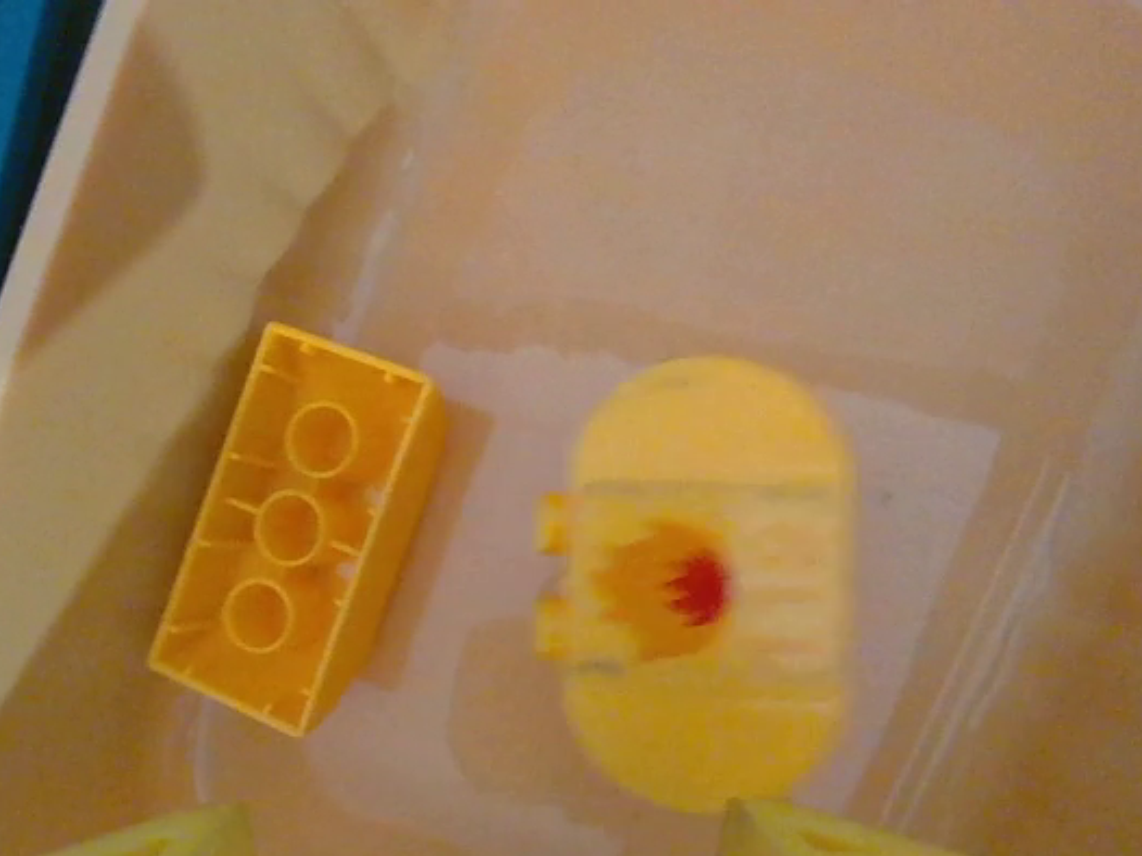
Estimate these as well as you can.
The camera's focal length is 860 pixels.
[request] Estimate the actual length of the yellow brick at (298, 529).
[A] 9.7 centimeters
[B] 6.4 centimeters
[C] 4.2 centimeters
[reply] B
[request] Let's figure out how wide the yellow brick at (298, 529) is.
[A] 16.9 centimeters
[B] 10.1 centimeters
[C] 6.0 centimeters
[D] 3.6 centimeters
[reply] D
[request] How far into the scene is the tub at (27, 500), counting from the camera?
[A] 8.4 centimeters
[B] 11.7 centimeters
[reply] B
